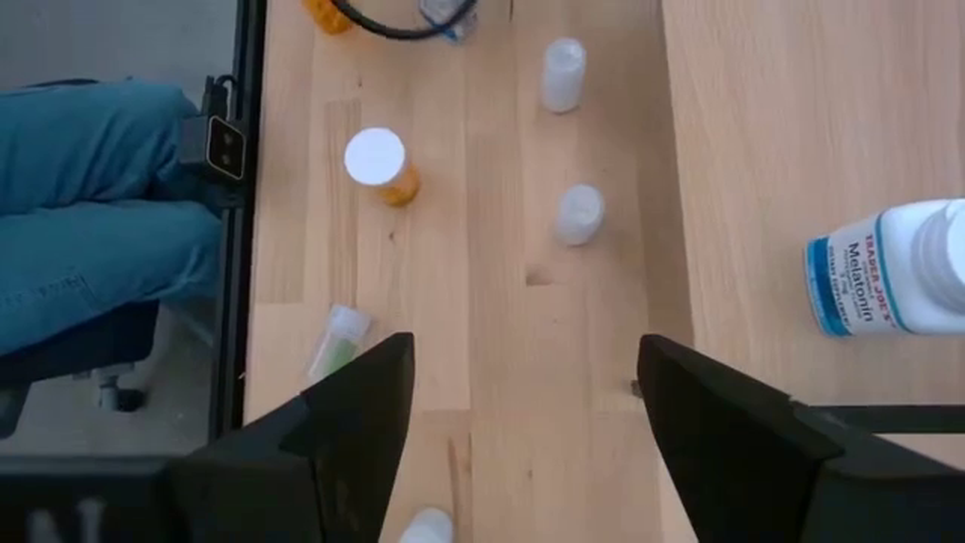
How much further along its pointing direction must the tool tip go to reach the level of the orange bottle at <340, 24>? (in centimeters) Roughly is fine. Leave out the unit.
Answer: 40
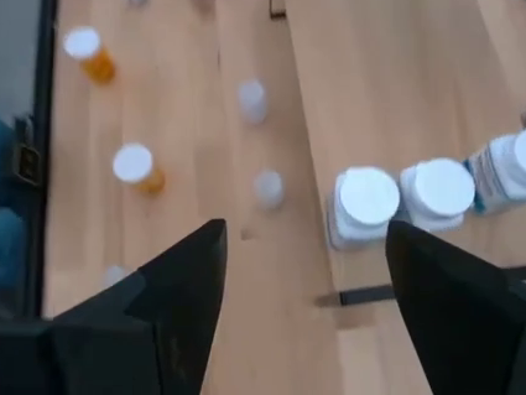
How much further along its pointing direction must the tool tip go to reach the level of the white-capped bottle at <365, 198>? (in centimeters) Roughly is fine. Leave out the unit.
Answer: 14
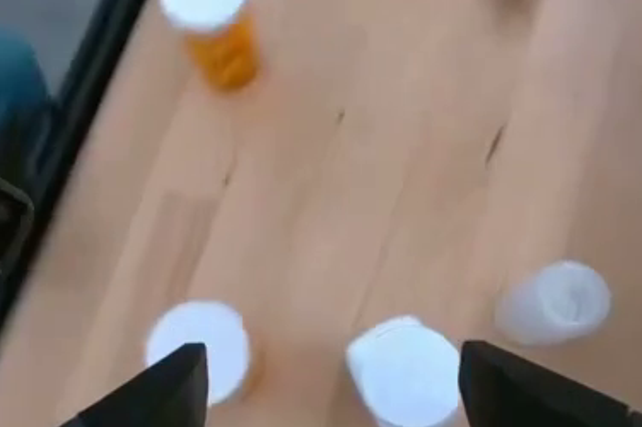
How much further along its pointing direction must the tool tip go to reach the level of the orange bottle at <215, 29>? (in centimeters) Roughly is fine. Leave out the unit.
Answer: 20
